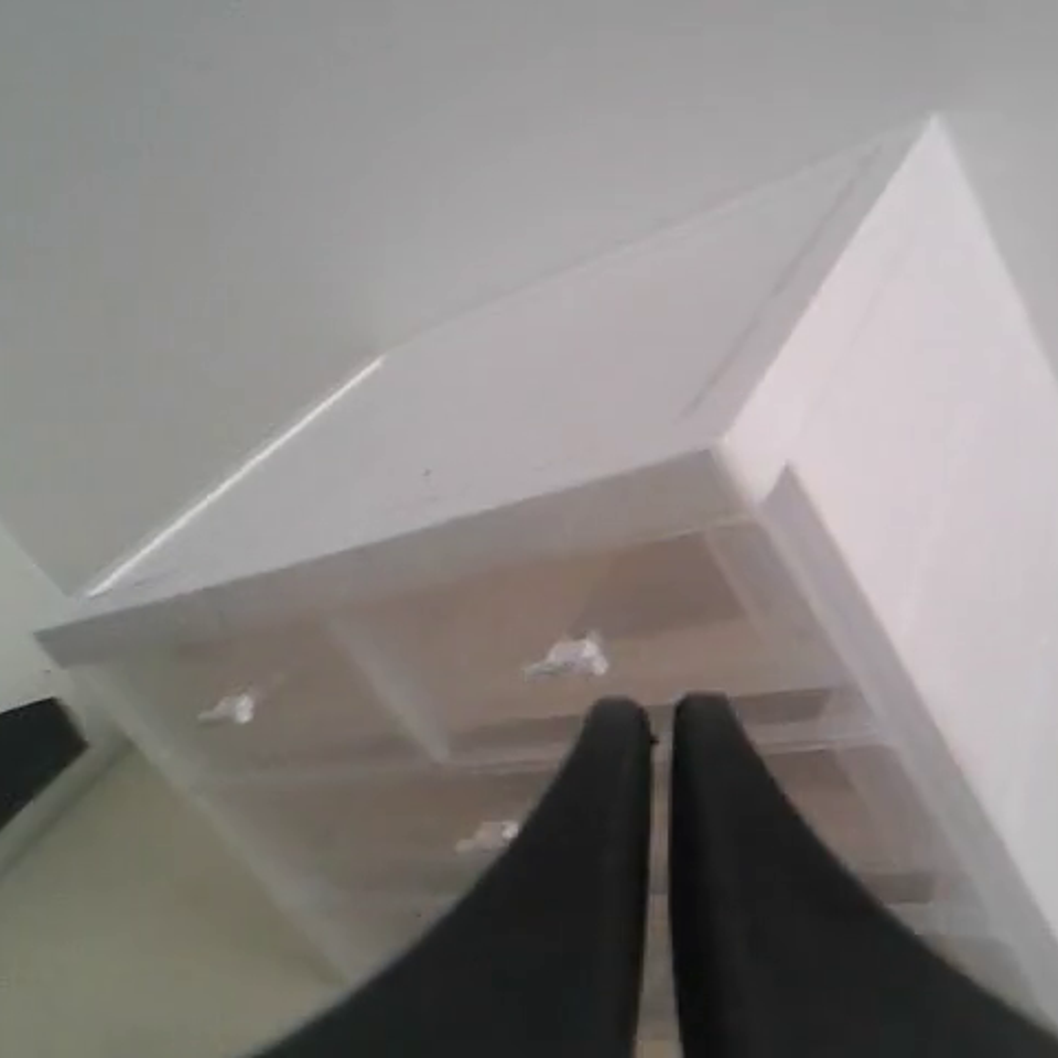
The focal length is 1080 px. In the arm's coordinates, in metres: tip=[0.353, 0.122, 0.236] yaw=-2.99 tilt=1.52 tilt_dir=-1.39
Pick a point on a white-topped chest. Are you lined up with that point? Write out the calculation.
White-topped chest: pixel (605, 375)
Where the gripper would land if lowered straight down: below the image
Offset right in the image ≈ -0.028 m
Offset up in the image ≈ 0.231 m
Image right, in the arm's axes = (cos(yaw), sin(yaw)) = (cos(-2.99), sin(-2.99)) = (-0.989, -0.151)
Image up, in the arm's axes = (-sin(yaw), cos(yaw)) = (0.151, -0.989)
Move = offset right × image right + offset up × image up = -0.028 × (-0.989, -0.151) + 0.231 × (0.151, -0.989) = (0.063, -0.224) m
New position = tip + move = (0.353, 0.122) + (0.063, -0.224) = (0.416, -0.102) m
Length of the move = √(0.063² + (-0.224)²) = 0.233 m
Lined up (within 0.02 m)? 0.233 ≥ 0.02, so no
